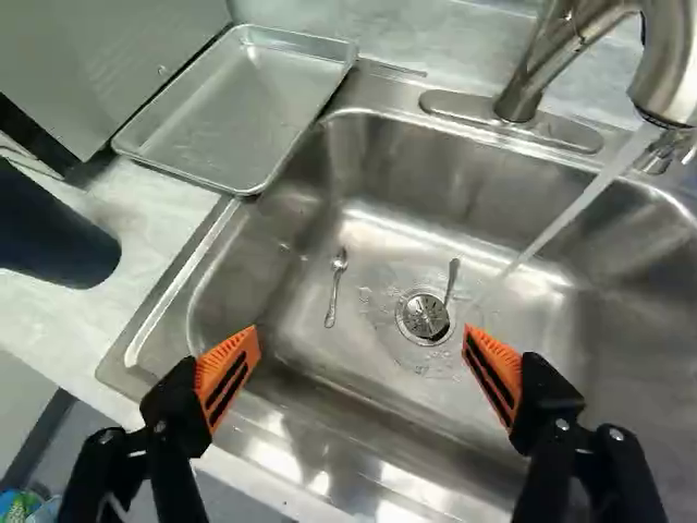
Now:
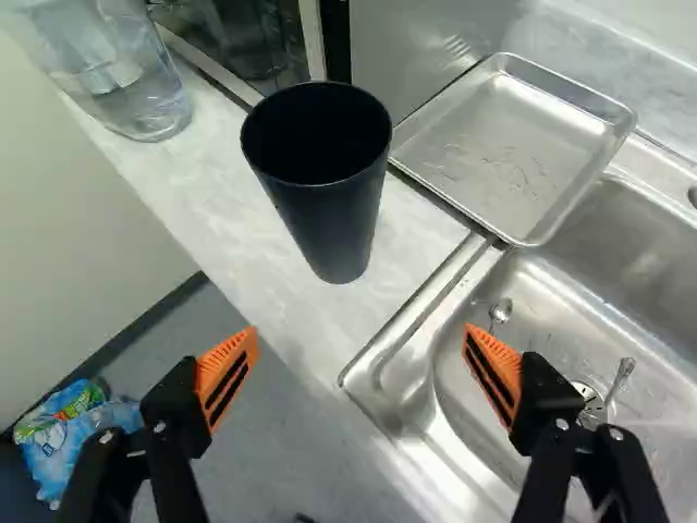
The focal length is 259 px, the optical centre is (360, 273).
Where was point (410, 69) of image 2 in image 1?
[95, 66]
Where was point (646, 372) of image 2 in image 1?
[475, 267]
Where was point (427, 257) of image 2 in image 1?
[179, 232]
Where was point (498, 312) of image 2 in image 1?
[335, 261]
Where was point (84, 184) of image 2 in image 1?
out of view
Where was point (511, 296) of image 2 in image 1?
[342, 243]
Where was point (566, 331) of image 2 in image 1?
[399, 257]
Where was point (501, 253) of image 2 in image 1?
[252, 206]
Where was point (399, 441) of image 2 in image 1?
hidden
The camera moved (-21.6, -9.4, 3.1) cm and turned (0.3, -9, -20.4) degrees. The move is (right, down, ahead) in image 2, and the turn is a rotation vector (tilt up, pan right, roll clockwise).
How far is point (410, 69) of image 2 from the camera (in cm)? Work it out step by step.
Match in image 1: (95, 66)
Lens distortion: too large to triangulate
Estimated depth ≈ 29.3 cm
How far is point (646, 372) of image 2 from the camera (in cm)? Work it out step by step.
Match in image 1: (475, 267)
Lens distortion: too large to triangulate
Estimated depth ≈ 43.9 cm
